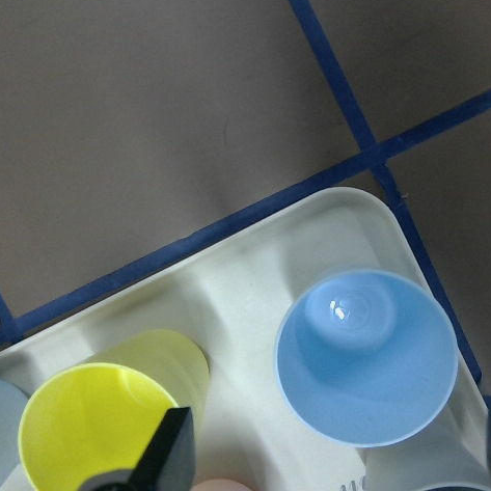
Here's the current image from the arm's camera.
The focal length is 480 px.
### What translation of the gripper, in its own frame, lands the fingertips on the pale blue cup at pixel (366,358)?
right: 1.0 inches, down: 0.8 inches and forward: 4.4 inches

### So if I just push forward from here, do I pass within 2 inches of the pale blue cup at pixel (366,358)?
yes

